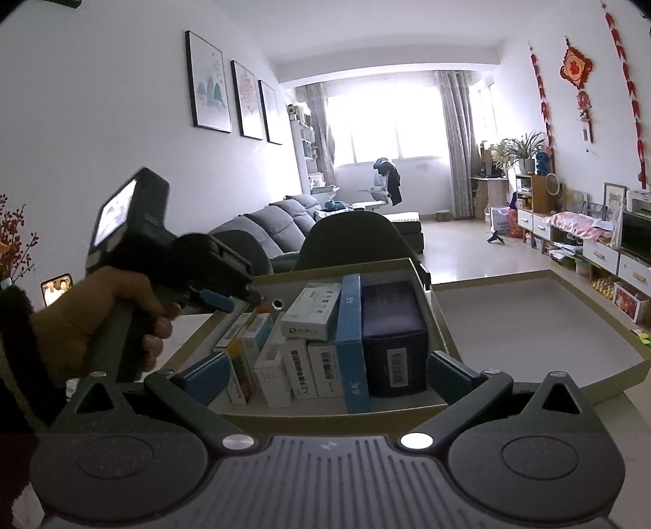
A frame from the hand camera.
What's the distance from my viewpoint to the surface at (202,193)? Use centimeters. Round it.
151 cm
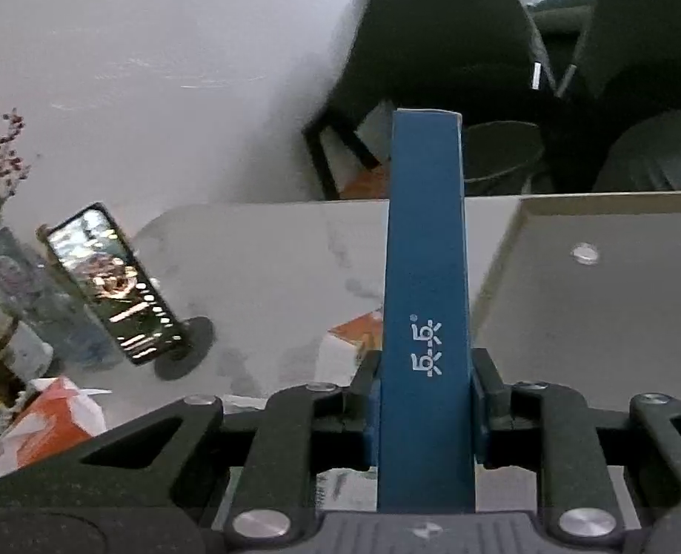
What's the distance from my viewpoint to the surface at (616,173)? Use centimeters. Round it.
89 cm
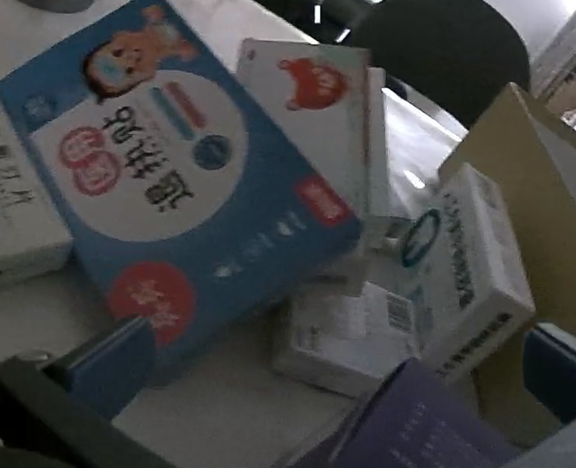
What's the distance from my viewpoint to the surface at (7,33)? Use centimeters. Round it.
33 cm
